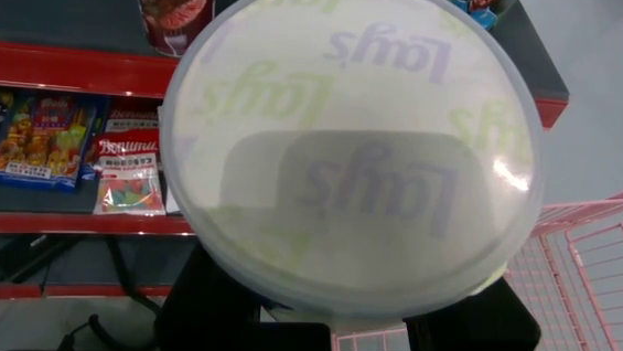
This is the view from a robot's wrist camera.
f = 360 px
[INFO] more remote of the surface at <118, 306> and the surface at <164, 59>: the surface at <118, 306>
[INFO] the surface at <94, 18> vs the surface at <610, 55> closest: the surface at <94, 18>
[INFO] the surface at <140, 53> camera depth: 325 millimetres
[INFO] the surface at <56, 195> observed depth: 652 millimetres
